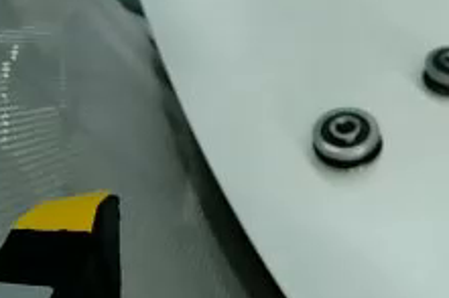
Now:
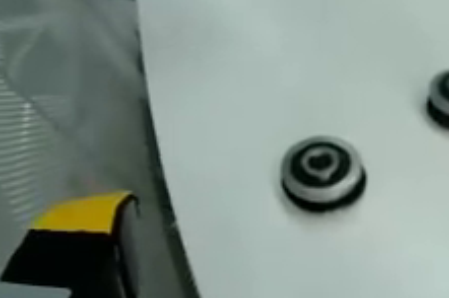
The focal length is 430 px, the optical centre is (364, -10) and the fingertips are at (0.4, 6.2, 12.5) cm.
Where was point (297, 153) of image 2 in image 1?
[325, 120]
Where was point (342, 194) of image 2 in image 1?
[364, 154]
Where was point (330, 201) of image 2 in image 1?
[354, 160]
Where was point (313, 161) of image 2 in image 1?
[340, 127]
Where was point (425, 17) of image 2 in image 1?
[410, 4]
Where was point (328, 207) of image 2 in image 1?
[352, 165]
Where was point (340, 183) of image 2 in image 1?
[362, 144]
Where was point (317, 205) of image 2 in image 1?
[344, 163]
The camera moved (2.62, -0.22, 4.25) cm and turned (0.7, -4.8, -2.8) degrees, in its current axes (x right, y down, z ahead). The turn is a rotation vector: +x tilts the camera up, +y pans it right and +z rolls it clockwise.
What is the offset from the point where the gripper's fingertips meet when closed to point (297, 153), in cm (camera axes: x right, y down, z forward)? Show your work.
Match in image 1: (325, 120)
Lens distortion: noticeable, but triangulation still works here
With the camera's turn undone = (325, 120) rotated by (-0.7, 4.8, 2.8) degrees = (355, 124)
Shift in x = 355 - 297 = 58 px
Pixels from centre = 355 - 364 = -9 px
Depth = (focal length × move right - pixels from centre × move ahead) / shift = (430 × 2.62 - (-9) × 4.25) / 58 = (1126.6 - (-38.25)) / 58 = 1164.85 / 58 = 20.1 cm
Right of the camera ≈ -3.3 cm
Down from the camera ≈ 8.1 cm
From the fingertips = (right, down, depth) - fingertips = (-3.3, 8.1, 20.1) - (0.4, 6.2, 12.5) = (-3.7, 1.9, 7.6) cm
Between the fingers? no
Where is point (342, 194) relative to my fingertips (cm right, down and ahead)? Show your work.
Match in image 1: (364, 154)
Lens distortion: noticeable, but triangulation still works here
With the camera's turn undone = (364, 154) rotated by (-0.7, 4.8, 2.8) degrees = (392, 161)
Shift in x = 392 - 342 = 50 px
Pixels from centre = 392 - 364 = 28 px
Depth = (focal length × move right - pixels from centre × move ahead) / shift = (430 × 2.62 - 28 × 4.25) / 50 = (1126.6 - 119) / 50 = 1007.6 / 50 = 20.2 cm
Right of the camera ≈ -1.1 cm
Down from the camera ≈ 10.5 cm
From the fingertips = (right, down, depth) - fingertips = (-1.1, 10.5, 20.2) - (0.4, 6.2, 12.5) = (-1.5, 4.3, 7.7) cm
Between the fingers? no
